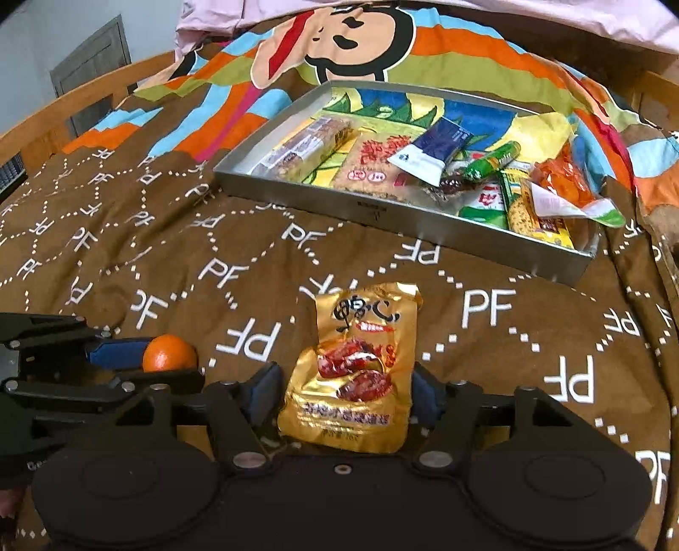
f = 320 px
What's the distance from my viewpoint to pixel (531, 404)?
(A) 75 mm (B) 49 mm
A
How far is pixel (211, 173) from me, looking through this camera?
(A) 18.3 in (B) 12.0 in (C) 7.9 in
B
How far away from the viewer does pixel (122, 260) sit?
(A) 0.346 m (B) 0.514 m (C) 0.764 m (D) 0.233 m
D
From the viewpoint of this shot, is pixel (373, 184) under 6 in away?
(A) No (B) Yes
A
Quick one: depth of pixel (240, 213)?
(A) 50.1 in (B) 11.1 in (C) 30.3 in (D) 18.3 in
B
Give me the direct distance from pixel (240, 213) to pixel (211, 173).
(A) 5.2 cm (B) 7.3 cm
B
